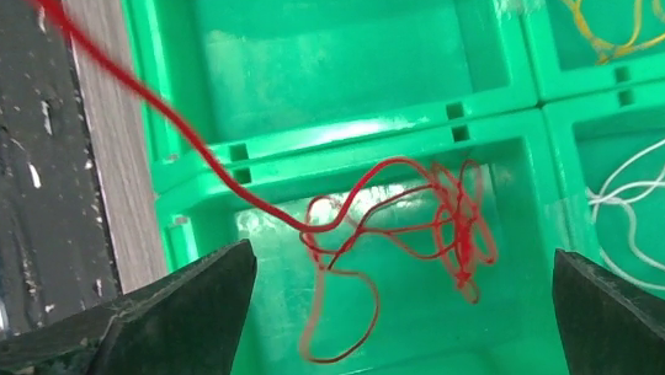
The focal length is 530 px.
Q1. Could you check which is nearer to the camera, pixel <105, 5> or pixel <442, 169>?
A1. Pixel <442, 169>.

Q2. distance from camera to pixel <8, 220>?
A2. Roughly 12.3 inches.

Q3. Give the depth of pixel <383, 194> relative to the camera.
A3. Roughly 11.4 inches.

Q4. Between pixel <442, 169> and pixel <383, 194>, what's the distance?
A4. Roughly 1.6 inches.

Q5. Please verify whether the lens is less than 9 inches from pixel <80, 185>. Yes or no?
A5. No.

Q6. How far away from the viewer does pixel <240, 367> sit?
A6. Roughly 10.5 inches.

